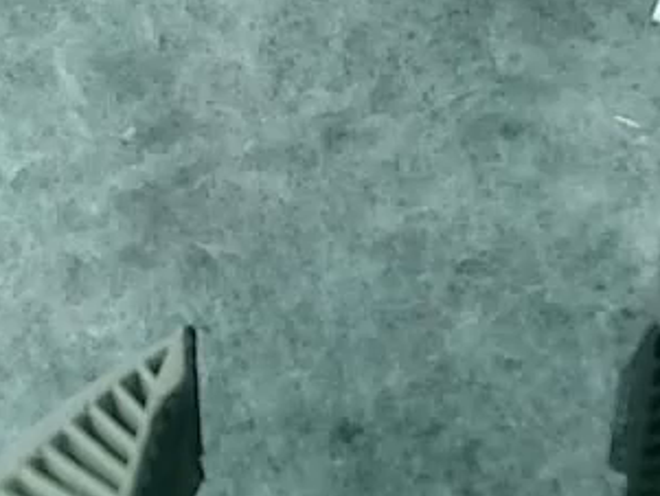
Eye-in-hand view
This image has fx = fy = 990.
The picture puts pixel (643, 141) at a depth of 16.2 cm.
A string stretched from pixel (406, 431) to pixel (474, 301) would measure 2.3 cm.
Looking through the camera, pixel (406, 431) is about 15.7 cm away.
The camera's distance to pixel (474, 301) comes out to 16.0 cm.
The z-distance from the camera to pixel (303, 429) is 15.8 cm.
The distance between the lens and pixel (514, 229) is 16.1 cm.
